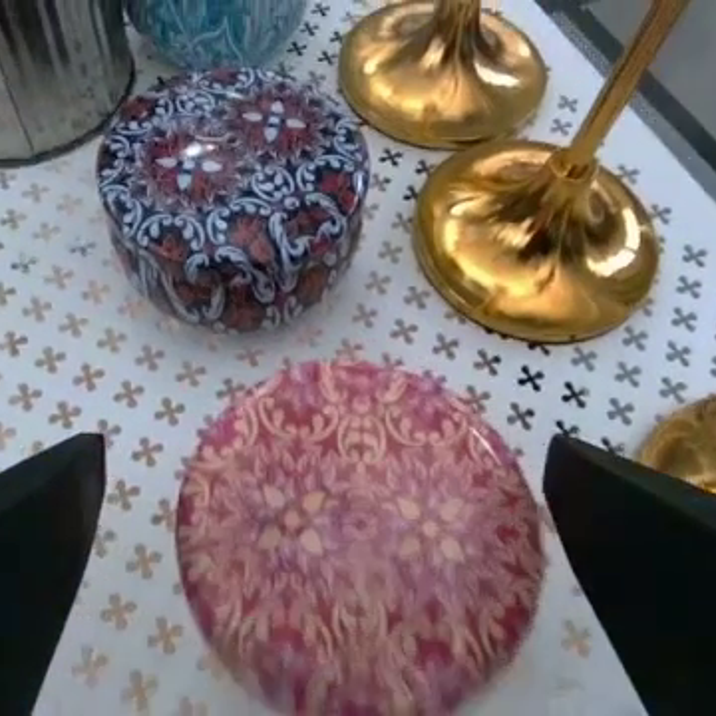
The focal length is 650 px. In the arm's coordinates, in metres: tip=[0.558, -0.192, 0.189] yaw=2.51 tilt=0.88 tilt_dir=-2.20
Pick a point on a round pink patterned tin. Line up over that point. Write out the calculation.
Round pink patterned tin: at (364, 528)
Spot straight below the gripper: (332, 466)
Offset right in the picture: about 0.003 m
Offset up in the picture: about -0.014 m
Picture right, in the arm's axes = (cos(yaw), sin(yaw)) = (cos(2.51), sin(2.51)) = (-0.807, 0.590)
Picture up, in the arm's axes = (-sin(yaw), cos(yaw)) = (-0.590, -0.807)
Move = offset right * picture right + offset up * picture up = 0.003 * (-0.807, 0.590) + (-0.014) * (-0.590, -0.807) = (0.006, 0.013) m
Goal = tip + move = (0.558, -0.192) + (0.006, 0.013) = (0.564, -0.179) m
Length of the move = sqrt(0.006^2 + 0.013^2) = 0.014 m
Lined up before moving (within 0.02 m)? 0.014 < 0.02, so yes
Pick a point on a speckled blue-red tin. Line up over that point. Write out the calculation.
Speckled blue-red tin: at (233, 189)
Spot straight below the gripper: (332, 466)
Offset right in the picture: about -0.019 m
Offset up in the picture: about 0.060 m
Picture right, in the arm's axes = (cos(yaw), sin(yaw)) = (cos(2.51), sin(2.51)) = (-0.807, 0.590)
Picture up, in the arm's axes = (-sin(yaw), cos(yaw)) = (-0.590, -0.807)
Move = offset right * picture right + offset up * picture up = -0.019 * (-0.807, 0.590) + 0.060 * (-0.590, -0.807) = (-0.020, -0.060) m
Goal = tip + move = (0.558, -0.192) + (-0.020, -0.060) = (0.538, -0.252) m
Length of the move = sqrt((-0.020)^2 + (-0.060)^2) = 0.063 m
Lined up before moving (within 0.02 m)? 0.063 >= 0.02, so no
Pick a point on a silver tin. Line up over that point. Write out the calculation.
Silver tin: at (6, 72)
Spot straight below the gripper: (332, 466)
Offset right in the picture: about -0.081 m
Offset up in the picture: about 0.111 m
Picture right, in the arm's axes = (cos(yaw), sin(yaw)) = (cos(2.51), sin(2.51)) = (-0.807, 0.590)
Picture up, in the arm's axes = (-sin(yaw), cos(yaw)) = (-0.590, -0.807)
Move = offset right * picture right + offset up * picture up = -0.081 * (-0.807, 0.590) + 0.111 * (-0.590, -0.807) = (0.000, -0.137) m
Goal = tip + move = (0.558, -0.192) + (0.000, -0.137) = (0.558, -0.329) m
Length of the move = sqrt(0.000^2 + (-0.137)^2) = 0.137 m
Lined up before moving (within 0.02 m)? 0.137 >= 0.02, so no
